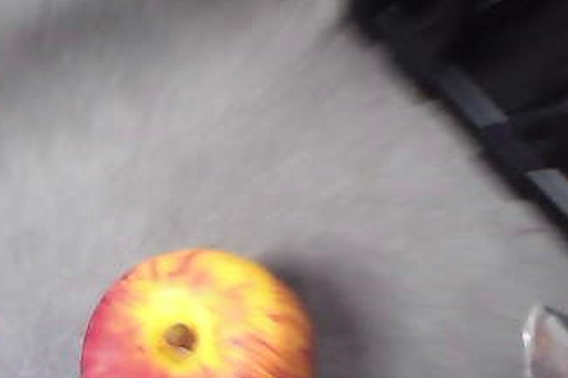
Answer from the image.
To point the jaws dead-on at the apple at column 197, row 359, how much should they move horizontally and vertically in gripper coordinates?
19 millimeters to the left, 55 millimeters down

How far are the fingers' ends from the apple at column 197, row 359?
93 millimeters

